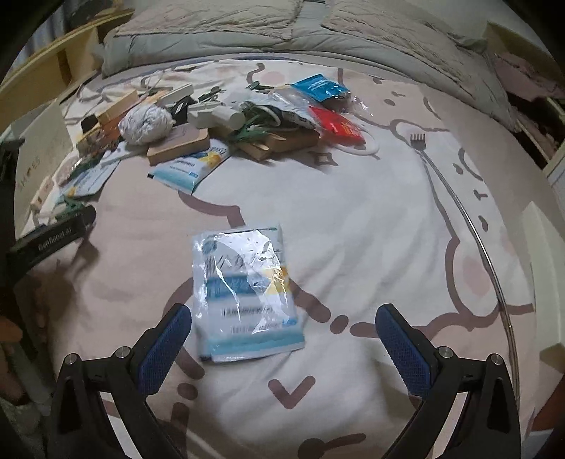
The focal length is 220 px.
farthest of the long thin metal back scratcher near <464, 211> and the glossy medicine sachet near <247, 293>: long thin metal back scratcher
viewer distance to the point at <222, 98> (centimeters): 27.6
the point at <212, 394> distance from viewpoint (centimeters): 10.6
